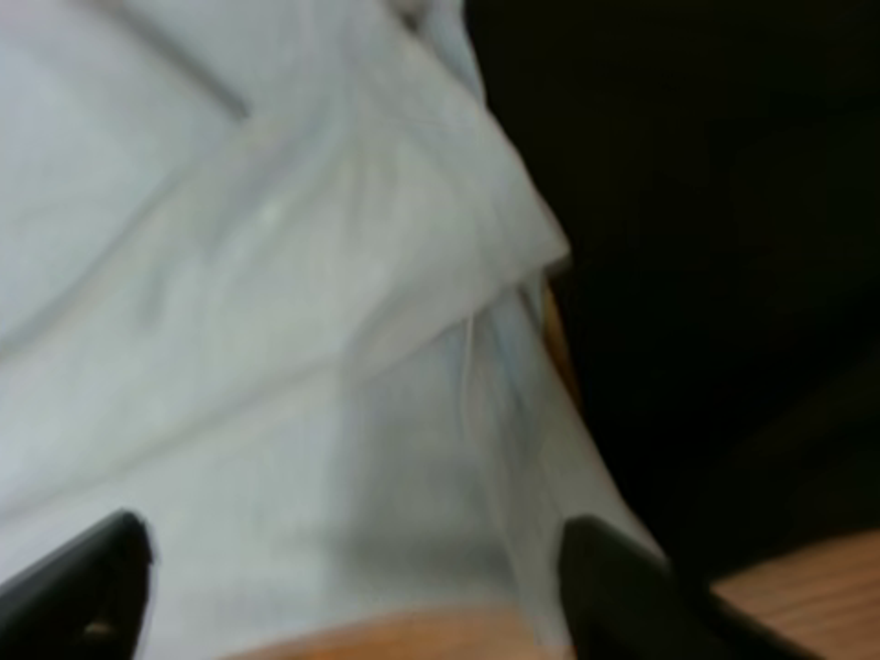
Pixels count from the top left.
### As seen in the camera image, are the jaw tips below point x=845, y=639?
No.

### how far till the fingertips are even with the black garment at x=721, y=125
Projected onto the approach axis, the distance from the fingertips to the black garment at x=721, y=125 comes to 8.2 cm.

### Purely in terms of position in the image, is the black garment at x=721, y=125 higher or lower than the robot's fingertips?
In the image, the black garment at x=721, y=125 appears higher than the robot's fingertips.

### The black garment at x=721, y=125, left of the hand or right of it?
With the gripper as reference, the black garment at x=721, y=125 sits to the right.

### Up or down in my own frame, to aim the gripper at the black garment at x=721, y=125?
In the gripper's frame, the vertical direction toward the black garment at x=721, y=125 is up.

